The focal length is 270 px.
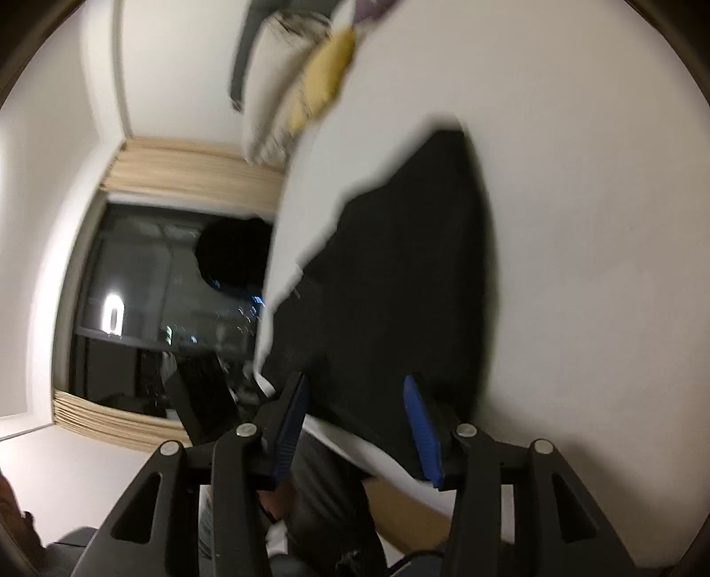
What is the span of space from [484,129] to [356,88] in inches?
20.05

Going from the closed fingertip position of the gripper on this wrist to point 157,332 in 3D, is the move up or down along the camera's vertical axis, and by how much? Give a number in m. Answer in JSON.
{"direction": "down", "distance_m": 0.233}

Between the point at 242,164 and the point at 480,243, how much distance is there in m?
2.699

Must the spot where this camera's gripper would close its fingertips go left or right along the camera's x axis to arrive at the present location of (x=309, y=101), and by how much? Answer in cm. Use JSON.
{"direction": "left", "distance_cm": 15.8}

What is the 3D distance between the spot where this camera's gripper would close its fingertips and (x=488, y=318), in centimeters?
7.5

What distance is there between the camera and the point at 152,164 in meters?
1.799

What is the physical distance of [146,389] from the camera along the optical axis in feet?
7.595

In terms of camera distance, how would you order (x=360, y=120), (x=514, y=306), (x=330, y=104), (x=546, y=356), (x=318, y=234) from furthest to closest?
(x=330, y=104)
(x=318, y=234)
(x=360, y=120)
(x=514, y=306)
(x=546, y=356)

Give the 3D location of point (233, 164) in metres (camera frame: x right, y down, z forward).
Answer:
(-1.151, -1.328, 2.161)

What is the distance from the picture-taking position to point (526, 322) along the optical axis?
10.7cm

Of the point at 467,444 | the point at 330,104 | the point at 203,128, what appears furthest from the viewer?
the point at 203,128

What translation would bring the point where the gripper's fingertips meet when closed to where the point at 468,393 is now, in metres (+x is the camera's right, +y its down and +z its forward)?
(0.058, 0.010, -0.004)

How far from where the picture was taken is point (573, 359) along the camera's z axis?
81mm

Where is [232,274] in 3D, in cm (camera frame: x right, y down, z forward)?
(-93.6, -22.4, 193.8)

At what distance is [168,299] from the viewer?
2.148 meters

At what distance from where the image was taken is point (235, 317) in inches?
95.92

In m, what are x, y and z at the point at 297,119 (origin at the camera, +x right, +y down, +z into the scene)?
(-0.222, -0.723, 0.869)

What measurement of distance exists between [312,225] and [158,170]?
242.3 centimetres

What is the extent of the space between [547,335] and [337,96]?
2.915 ft

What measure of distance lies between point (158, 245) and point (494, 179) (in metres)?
2.870

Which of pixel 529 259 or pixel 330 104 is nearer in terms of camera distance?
pixel 529 259

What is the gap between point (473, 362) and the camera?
12.7 centimetres

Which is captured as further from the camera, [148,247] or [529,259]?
[148,247]

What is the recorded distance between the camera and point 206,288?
2.331 metres

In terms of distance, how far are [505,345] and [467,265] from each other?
0.046 metres

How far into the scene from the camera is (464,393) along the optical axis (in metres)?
0.125

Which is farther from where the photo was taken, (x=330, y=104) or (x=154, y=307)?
(x=154, y=307)
